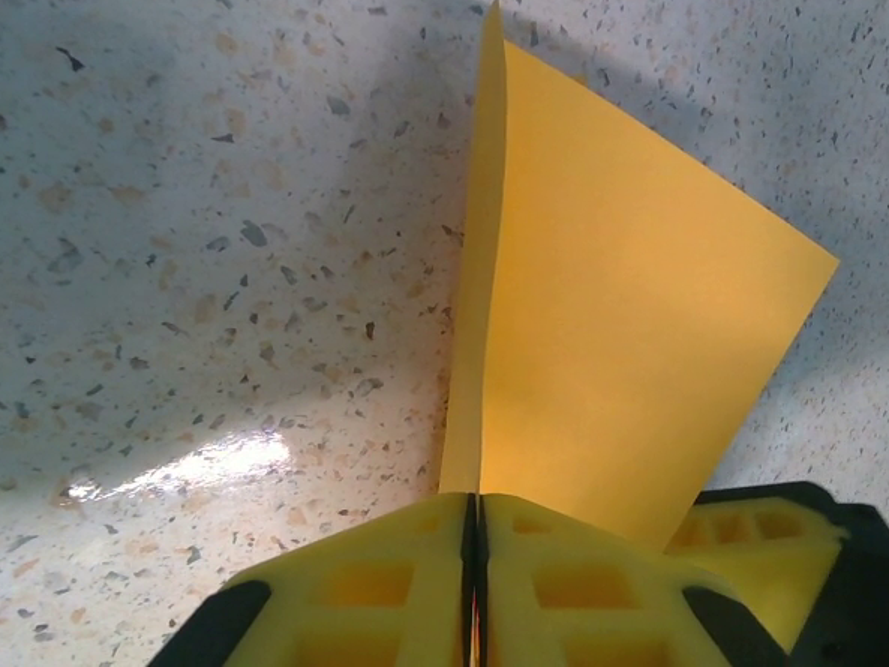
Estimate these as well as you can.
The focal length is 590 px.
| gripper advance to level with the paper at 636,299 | 4.1 centimetres |
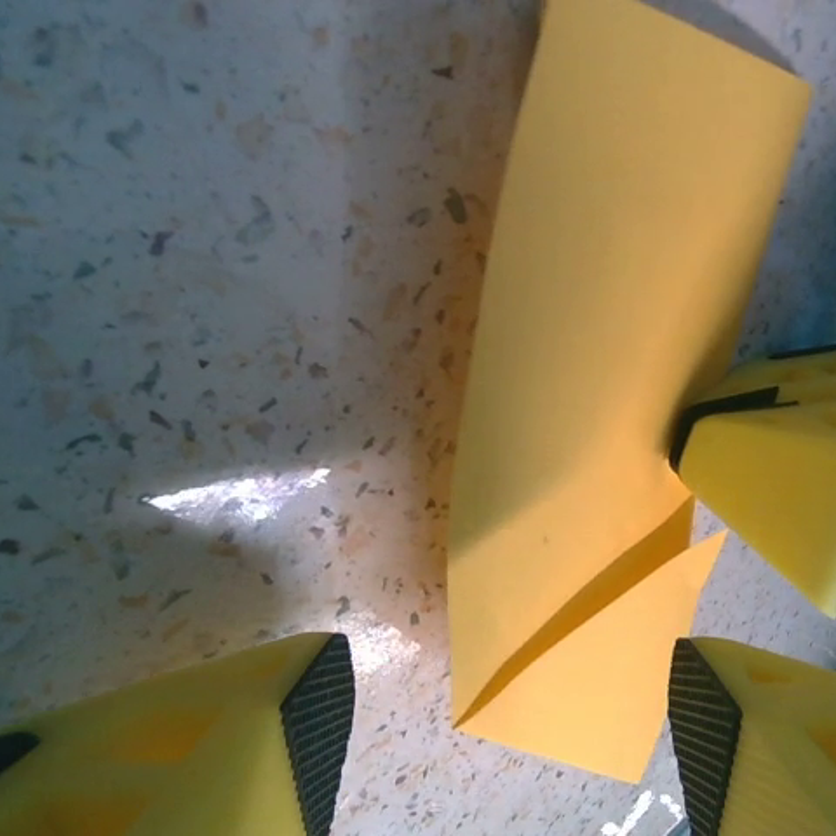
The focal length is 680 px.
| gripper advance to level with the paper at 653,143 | 4.7 centimetres |
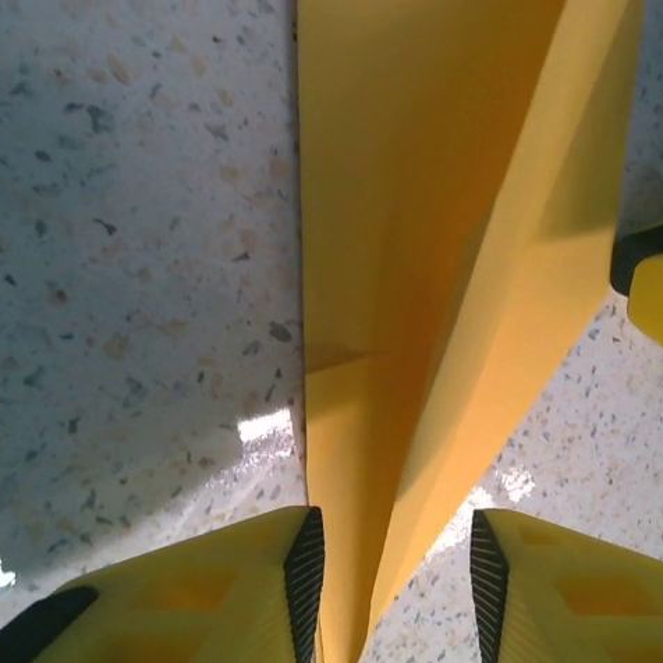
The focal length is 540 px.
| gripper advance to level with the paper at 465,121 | 5.2 centimetres |
